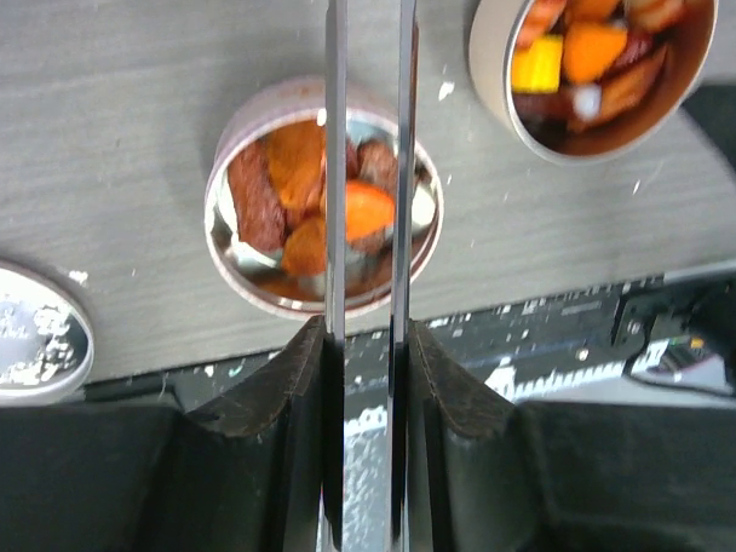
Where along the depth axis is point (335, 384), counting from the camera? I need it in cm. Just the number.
11.7
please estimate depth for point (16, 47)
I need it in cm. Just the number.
24.8
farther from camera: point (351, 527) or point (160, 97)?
point (351, 527)
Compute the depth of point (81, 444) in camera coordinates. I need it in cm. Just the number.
3.3
